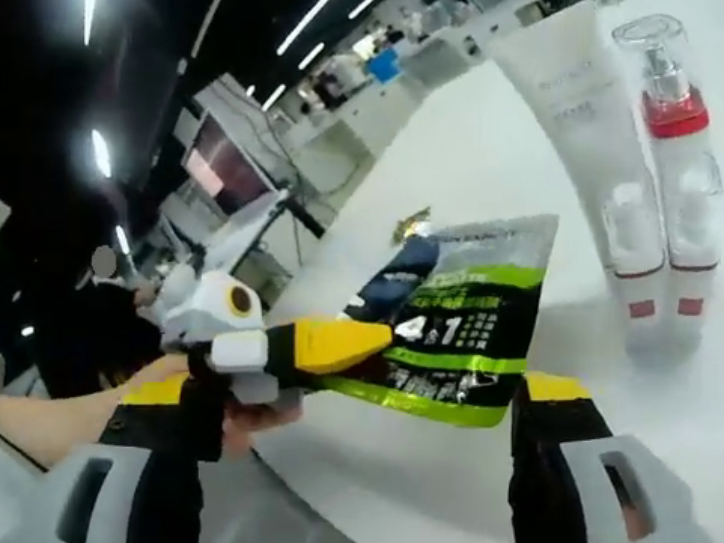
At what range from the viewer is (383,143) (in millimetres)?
2874

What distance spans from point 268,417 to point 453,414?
0.452 ft

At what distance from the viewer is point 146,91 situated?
46.0 centimetres

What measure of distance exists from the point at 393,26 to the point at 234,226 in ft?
17.650

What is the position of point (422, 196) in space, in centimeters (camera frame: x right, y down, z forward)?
(9.9, -12.2, 50.8)

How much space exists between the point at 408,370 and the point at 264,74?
17.969ft

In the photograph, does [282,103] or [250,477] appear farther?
[282,103]

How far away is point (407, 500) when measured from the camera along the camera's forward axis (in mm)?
188

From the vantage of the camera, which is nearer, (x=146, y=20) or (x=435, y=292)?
(x=435, y=292)

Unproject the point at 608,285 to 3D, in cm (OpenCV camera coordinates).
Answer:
(18.6, 1.6, 18.9)

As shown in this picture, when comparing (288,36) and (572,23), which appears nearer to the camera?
(572,23)

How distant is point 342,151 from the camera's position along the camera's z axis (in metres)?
3.537

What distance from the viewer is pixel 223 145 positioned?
593mm

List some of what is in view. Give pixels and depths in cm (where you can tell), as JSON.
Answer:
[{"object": "standing bottles", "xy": [691, 283]}, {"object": "green packet", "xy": [456, 330], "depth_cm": 13.5}]

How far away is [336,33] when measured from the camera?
4.220m

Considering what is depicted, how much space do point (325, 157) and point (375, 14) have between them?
3178mm

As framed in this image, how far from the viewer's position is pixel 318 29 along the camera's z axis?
411.4 centimetres

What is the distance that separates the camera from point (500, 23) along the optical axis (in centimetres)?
152.0
